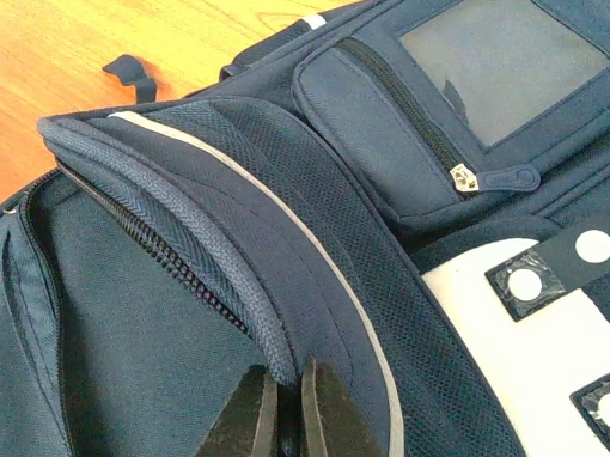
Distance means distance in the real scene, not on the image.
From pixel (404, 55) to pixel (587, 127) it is 0.10 metres.
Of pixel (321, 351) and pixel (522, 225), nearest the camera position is pixel (321, 351).
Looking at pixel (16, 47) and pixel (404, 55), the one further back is pixel (16, 47).
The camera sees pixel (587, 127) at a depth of 0.24 metres.
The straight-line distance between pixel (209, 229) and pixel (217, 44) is 0.35 metres.
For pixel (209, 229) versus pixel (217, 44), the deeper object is pixel (217, 44).
